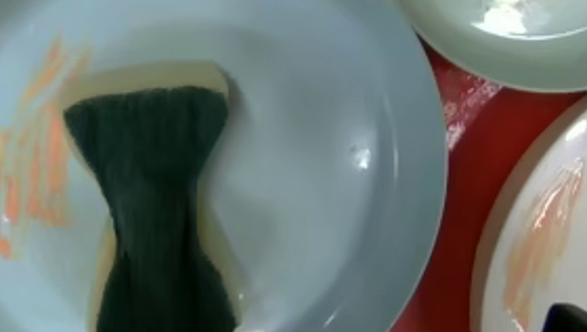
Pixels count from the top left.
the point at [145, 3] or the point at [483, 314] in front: the point at [145, 3]
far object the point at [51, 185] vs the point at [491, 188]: the point at [491, 188]
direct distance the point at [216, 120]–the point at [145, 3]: 4.5 cm
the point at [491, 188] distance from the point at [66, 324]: 17.3 cm
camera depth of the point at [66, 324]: 23.7 cm
